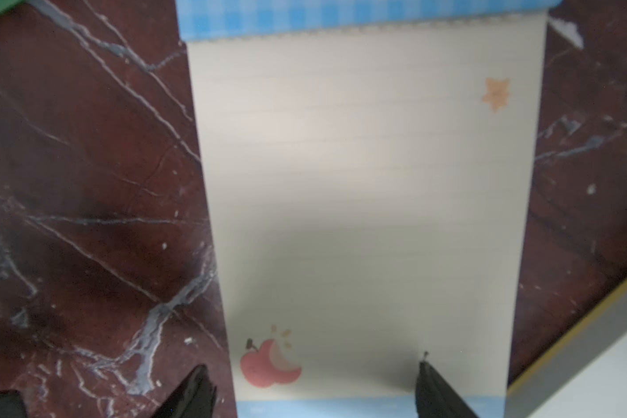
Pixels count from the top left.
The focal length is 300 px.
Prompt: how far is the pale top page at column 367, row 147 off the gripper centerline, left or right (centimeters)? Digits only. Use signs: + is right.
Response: +1.5

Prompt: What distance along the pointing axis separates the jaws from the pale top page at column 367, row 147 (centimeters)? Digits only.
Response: 2.0

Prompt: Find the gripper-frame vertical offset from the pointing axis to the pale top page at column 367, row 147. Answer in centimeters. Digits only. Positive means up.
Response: +6.5

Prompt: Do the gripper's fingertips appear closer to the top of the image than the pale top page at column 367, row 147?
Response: no

